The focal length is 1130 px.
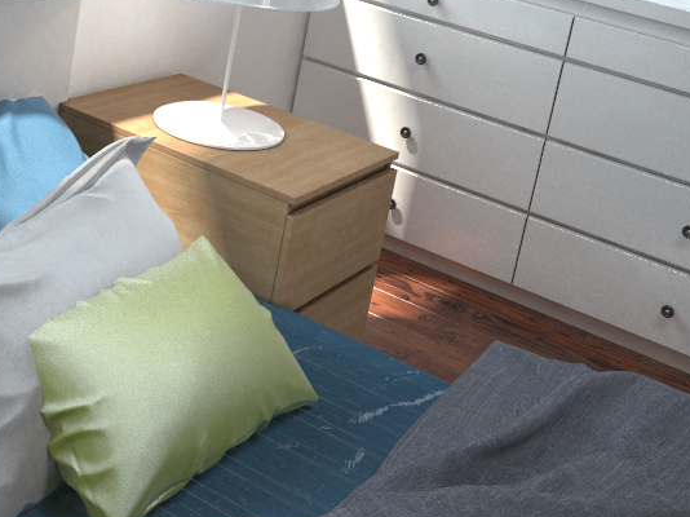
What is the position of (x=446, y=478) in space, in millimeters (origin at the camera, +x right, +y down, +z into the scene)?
(130, 277, 1556)

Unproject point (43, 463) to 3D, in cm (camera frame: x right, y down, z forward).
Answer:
(-39, 26, 152)

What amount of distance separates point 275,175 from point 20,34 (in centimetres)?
57

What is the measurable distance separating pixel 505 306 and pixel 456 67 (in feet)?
2.11

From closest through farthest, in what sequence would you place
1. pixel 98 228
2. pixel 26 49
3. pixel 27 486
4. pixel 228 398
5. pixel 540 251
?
pixel 27 486, pixel 228 398, pixel 98 228, pixel 26 49, pixel 540 251

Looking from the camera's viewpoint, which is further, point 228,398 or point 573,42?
point 573,42

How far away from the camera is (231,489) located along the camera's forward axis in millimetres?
1663

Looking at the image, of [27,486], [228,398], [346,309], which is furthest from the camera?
[346,309]

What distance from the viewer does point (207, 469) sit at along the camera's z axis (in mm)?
1693

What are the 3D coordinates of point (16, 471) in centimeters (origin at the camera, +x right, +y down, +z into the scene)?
(-41, 26, 148)

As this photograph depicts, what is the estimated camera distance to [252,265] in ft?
7.18

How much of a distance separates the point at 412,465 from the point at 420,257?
67.3 inches

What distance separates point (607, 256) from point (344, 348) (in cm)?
108

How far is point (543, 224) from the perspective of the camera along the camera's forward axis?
2980 mm

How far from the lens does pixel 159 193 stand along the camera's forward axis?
2256mm

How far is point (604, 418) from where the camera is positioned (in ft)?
5.89

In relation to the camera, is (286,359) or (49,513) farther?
(286,359)

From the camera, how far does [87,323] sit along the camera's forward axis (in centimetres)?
157

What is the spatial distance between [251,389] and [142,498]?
24 centimetres

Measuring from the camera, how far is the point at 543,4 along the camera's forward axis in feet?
9.27

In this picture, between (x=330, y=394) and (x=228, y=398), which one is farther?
(x=330, y=394)

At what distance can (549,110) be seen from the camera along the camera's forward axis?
2880 mm

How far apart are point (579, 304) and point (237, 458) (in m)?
1.49
